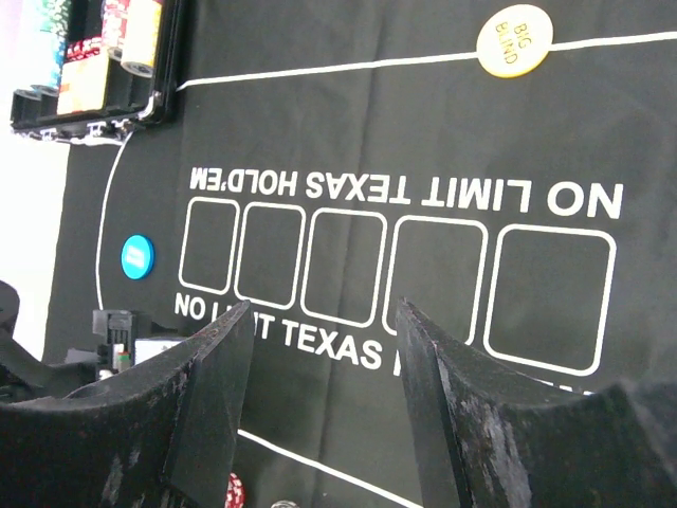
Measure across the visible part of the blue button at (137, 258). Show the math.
Actual size ~ 5.0 cm
Opposite edges: (137, 235), (137, 278)
Apparent size = 278 - 235 = 43 px
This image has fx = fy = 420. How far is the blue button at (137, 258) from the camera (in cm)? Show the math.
Distance = focal length * actual size / apparent size = 420 * 5.0 / 43 = 48.8 cm
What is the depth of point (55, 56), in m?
0.521
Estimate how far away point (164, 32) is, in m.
0.436
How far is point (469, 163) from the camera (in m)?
0.307
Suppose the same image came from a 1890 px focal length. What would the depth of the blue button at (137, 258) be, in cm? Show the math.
Distance = focal length * actual size / apparent size = 1890 * 5.0 / 43 = 219.8 cm
